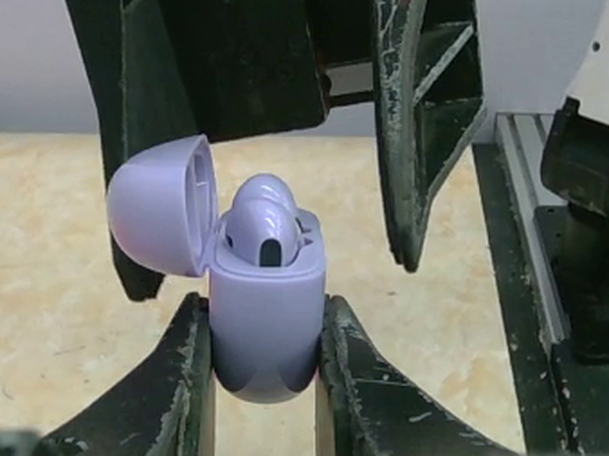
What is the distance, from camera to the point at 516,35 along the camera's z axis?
0.797 metres

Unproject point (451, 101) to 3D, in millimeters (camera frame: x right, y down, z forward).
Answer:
(39, -34, 191)

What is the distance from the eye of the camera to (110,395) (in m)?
0.093

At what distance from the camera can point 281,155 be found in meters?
0.787

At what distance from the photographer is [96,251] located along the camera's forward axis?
64.5 centimetres

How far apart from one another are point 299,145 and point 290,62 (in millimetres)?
610

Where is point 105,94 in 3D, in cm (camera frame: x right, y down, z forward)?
(-4.6, -3.1, 15.9)

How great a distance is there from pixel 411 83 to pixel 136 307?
47.2cm

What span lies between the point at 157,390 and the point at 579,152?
18.33 inches

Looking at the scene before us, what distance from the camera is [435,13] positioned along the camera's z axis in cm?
18.2

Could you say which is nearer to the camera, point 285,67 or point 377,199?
point 285,67

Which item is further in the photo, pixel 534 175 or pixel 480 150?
pixel 480 150

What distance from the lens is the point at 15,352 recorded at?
53.5 centimetres

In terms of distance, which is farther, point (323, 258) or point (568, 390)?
point (568, 390)

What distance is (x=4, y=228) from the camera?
68.3 centimetres

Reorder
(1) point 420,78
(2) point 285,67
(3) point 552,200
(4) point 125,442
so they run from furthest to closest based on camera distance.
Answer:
(3) point 552,200 > (2) point 285,67 > (1) point 420,78 > (4) point 125,442

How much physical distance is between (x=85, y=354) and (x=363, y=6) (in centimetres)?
41.3

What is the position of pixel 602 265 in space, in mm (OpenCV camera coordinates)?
(226, 29, 545)

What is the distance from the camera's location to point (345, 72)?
207 millimetres

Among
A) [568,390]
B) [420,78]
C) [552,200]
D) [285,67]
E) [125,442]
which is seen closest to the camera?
[125,442]

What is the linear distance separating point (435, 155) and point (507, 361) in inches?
15.07

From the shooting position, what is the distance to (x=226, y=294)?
0.374 feet

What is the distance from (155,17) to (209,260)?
0.092m
